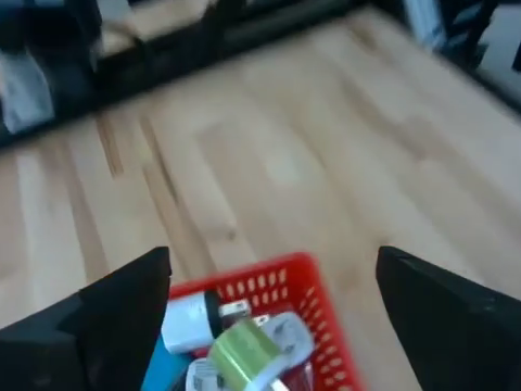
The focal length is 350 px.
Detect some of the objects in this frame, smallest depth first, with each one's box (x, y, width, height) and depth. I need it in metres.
green cylindrical container: [208, 318, 82, 73], 0.177 m
blue plastic object: [141, 336, 51, 55], 0.198 m
red plastic basket: [170, 253, 193, 138], 0.217 m

